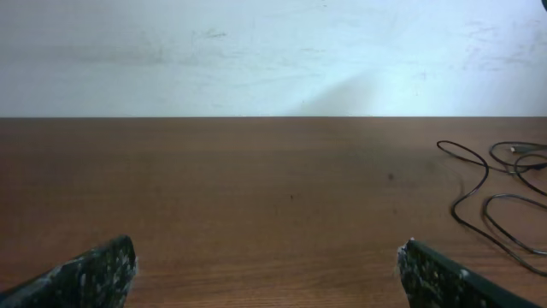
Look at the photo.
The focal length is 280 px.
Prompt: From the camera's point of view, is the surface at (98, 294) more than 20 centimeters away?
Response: no

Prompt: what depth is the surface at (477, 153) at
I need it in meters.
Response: 0.518 meters

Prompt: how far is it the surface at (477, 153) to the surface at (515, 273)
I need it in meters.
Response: 0.289 meters

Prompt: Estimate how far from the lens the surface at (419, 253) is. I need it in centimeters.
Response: 8.7 centimeters

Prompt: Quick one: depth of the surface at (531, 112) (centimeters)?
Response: 68.3 centimeters

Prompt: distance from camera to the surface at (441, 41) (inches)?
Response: 22.9 inches

